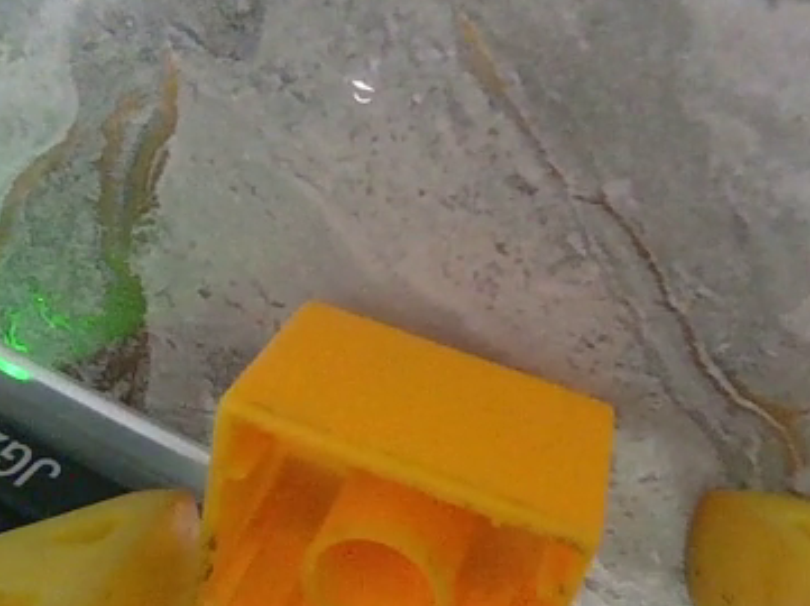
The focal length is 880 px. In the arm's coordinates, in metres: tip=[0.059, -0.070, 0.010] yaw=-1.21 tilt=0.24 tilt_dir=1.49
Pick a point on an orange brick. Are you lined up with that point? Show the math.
Orange brick: at (409, 528)
Where the gripper would land: (451, 536)
Gap right in the image ~ -0.001 m
Gap up in the image ~ 0.012 m
Image right, in the arm's axes = (cos(yaw), sin(yaw)) = (cos(-1.21), sin(-1.21)) = (0.353, -0.936)
Image up, in the arm's axes = (-sin(yaw), cos(yaw)) = (0.936, 0.353)
Move = gap right * image right + gap up * image up = -0.001 * (0.353, -0.936) + 0.012 * (0.936, 0.353) = (0.011, 0.005) m
Target = tip + move = (0.059, -0.070) + (0.011, 0.005) = (0.070, -0.065) m
Distance to move = sqrt(0.011**2 + 0.005**2) = 0.012 m
Lined up (within 0.02 m)? 0.012 < 0.02, so yes
